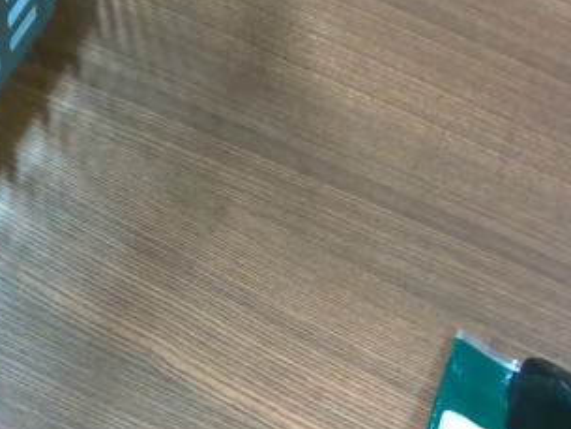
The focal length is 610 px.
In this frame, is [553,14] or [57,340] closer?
[57,340]

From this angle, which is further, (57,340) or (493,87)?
(493,87)

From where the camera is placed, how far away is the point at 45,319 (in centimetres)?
30.2

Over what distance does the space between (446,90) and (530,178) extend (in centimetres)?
7.5

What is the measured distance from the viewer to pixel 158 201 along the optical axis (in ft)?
1.10

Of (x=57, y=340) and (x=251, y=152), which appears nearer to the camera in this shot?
(x=57, y=340)

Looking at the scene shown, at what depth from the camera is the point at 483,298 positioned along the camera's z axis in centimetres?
36.8

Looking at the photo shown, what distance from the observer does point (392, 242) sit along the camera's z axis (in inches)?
14.36

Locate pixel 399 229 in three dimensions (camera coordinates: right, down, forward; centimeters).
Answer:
(6.5, 0.8, 36.9)

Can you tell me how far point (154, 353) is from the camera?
31.2 cm

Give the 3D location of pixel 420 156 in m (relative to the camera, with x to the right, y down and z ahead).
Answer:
(0.081, -0.036, 0.387)

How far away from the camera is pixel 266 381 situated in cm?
32.3

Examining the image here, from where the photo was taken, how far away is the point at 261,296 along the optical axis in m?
0.34

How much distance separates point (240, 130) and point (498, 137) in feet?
0.55

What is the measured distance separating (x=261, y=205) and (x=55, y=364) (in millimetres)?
141

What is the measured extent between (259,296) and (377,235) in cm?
8.0

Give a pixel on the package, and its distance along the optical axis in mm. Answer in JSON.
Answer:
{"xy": [463, 424], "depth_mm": 333}

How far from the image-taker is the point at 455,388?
1.129 ft
